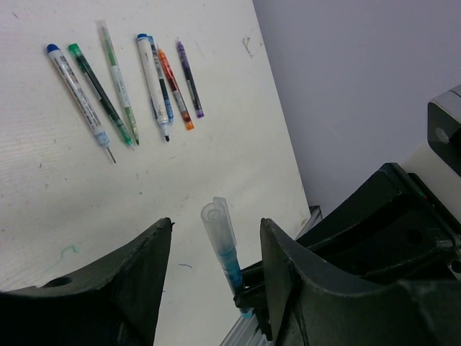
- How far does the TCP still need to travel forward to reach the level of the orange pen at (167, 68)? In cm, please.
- 28.4 cm.
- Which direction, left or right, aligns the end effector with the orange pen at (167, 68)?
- Left.
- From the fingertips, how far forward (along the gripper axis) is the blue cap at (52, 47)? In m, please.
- 0.186 m.
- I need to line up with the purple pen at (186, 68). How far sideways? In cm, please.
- Left by 6.2 cm.
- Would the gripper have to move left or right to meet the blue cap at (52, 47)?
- Left.
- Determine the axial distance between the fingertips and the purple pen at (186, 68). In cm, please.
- 31.7 cm.
